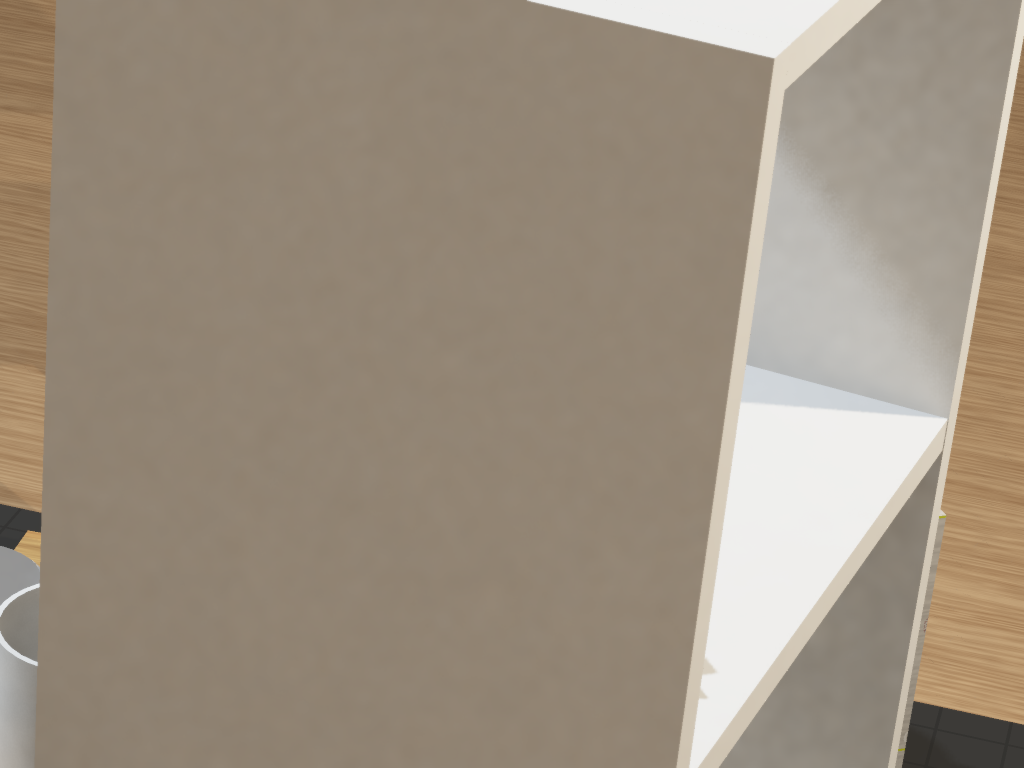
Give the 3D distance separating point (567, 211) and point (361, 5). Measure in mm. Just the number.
96
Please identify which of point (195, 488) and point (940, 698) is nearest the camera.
point (195, 488)
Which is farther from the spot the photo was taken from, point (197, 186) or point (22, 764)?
point (22, 764)
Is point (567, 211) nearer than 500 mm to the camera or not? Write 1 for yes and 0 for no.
0
